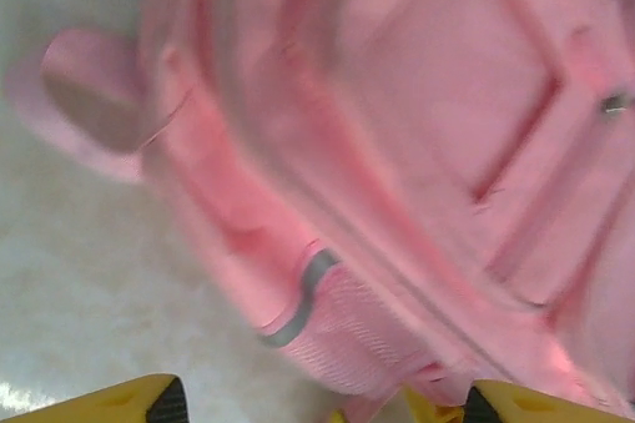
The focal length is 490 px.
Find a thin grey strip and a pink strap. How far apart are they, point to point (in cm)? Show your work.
Thin grey strip: pixel (322, 261), depth: about 21.1 cm
Pink strap: pixel (75, 90), depth: about 21.7 cm
Difference across the image: about 13.4 cm
Depth difference = 21.7 - 21.1 = 0.6 cm
Straight-line distance = sqrt(difference across the image^2 + depth difference^2) = sqrt(13.4^2 + 0.6^2) = 13.4 cm
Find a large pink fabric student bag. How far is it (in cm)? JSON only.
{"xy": [433, 140], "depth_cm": 18.3}
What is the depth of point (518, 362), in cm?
23.5
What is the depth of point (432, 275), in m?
0.192
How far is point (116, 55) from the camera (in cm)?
22.3
